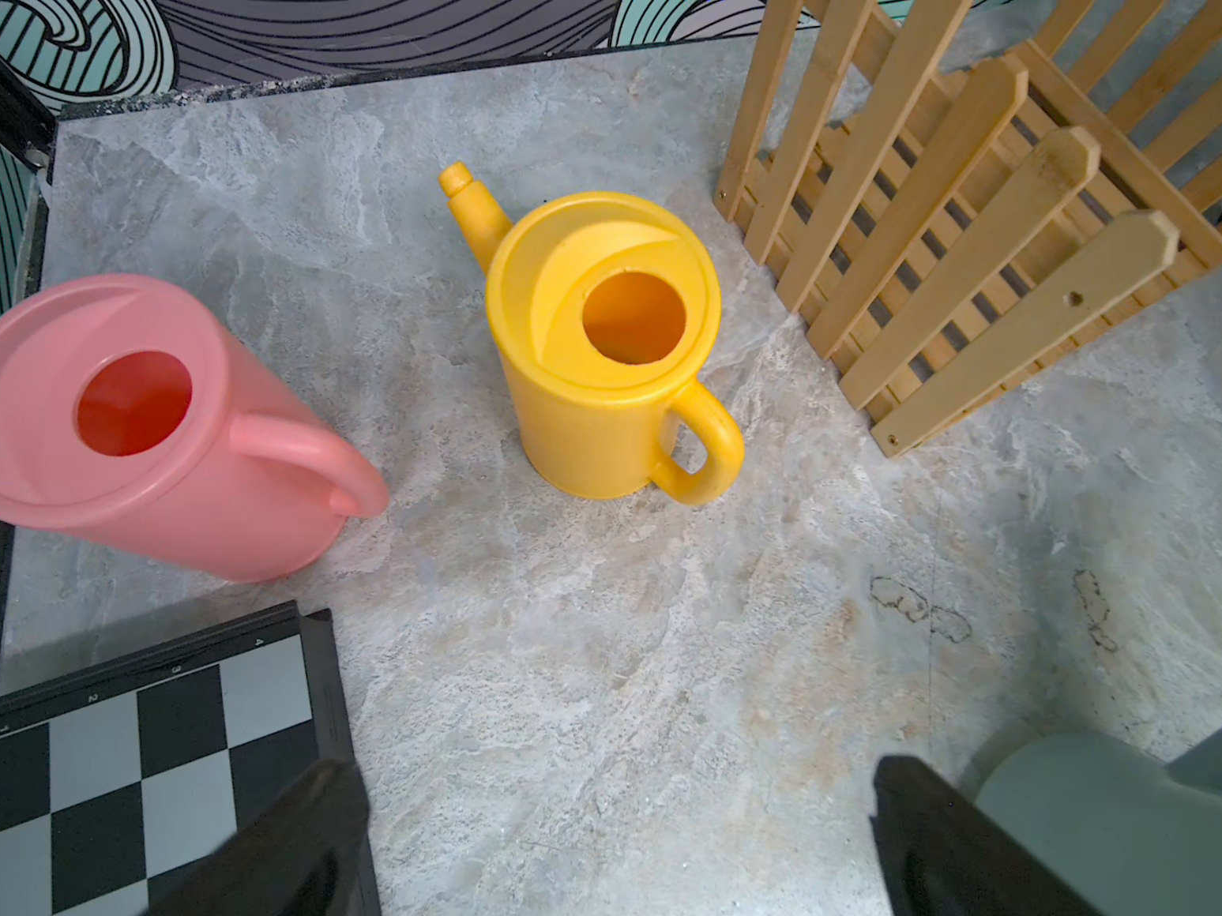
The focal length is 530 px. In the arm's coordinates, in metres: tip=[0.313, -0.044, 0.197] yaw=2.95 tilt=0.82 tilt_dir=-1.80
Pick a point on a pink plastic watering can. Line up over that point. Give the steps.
Pink plastic watering can: at (141, 426)
Going straight down, the gripper lands at: (604, 720)
Error right in the image ≈ -0.188 m
Error up in the image ≈ 0.107 m
Image right, in the arm's axes = (cos(yaw), sin(yaw)) = (cos(2.95), sin(2.95)) = (-0.982, 0.190)
Image up, in the arm's axes = (-sin(yaw), cos(yaw)) = (-0.190, -0.982)
Move = error right × image right + error up × image up = -0.188 × (-0.982, 0.190) + 0.107 × (-0.190, -0.982) = (0.164, -0.141) m
Goal = tip + move = (0.313, -0.044) + (0.164, -0.141) = (0.477, -0.185) m
Distance to move = √(0.164² + (-0.141)²) = 0.216 m
Lined up before the move (within 0.02 m)? 0.216 ≥ 0.02, so no
